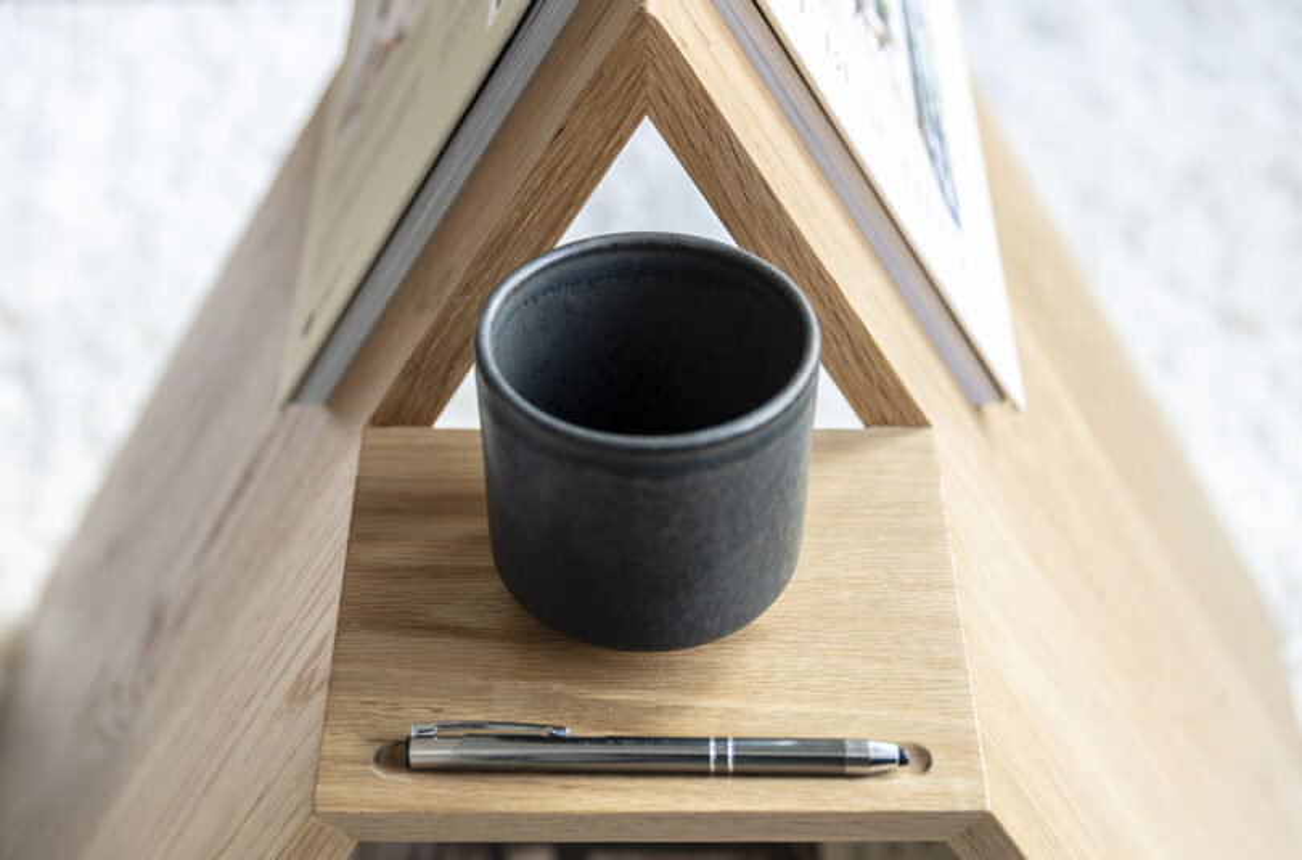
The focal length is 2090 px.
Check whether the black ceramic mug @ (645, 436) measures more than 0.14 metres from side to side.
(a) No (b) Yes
(a)
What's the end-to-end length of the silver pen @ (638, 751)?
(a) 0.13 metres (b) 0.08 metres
(a)
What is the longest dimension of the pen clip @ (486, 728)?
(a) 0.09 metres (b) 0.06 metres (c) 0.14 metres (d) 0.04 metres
(d)
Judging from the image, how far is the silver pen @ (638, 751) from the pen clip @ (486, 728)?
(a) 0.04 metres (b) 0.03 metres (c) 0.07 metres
(a)
